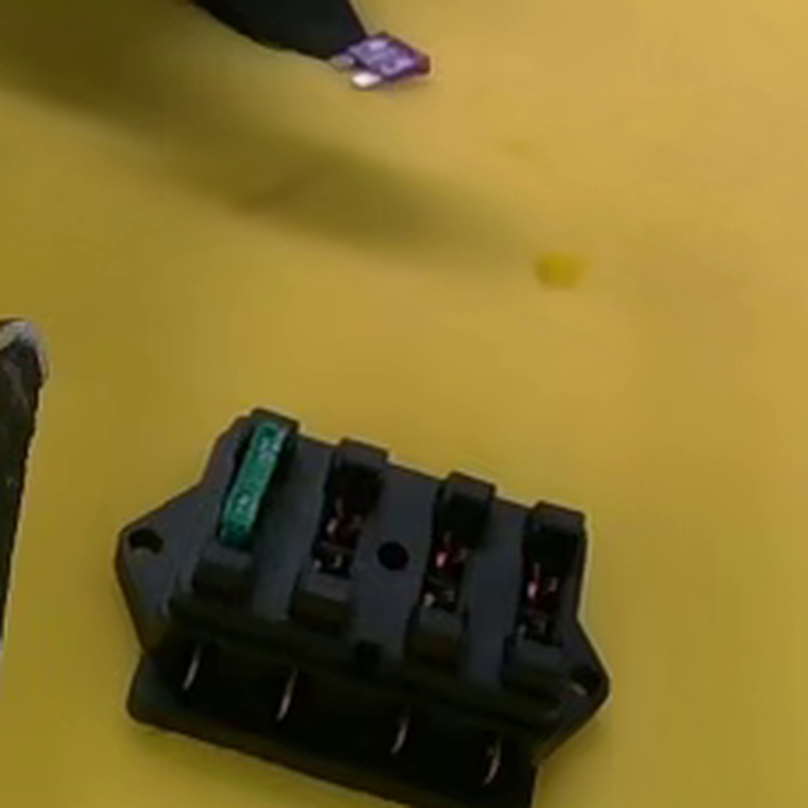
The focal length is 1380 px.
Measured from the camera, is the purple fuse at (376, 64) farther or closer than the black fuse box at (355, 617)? farther
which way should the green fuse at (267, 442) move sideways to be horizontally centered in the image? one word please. right
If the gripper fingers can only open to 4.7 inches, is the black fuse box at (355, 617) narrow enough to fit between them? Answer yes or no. yes
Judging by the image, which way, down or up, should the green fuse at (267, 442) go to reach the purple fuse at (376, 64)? up
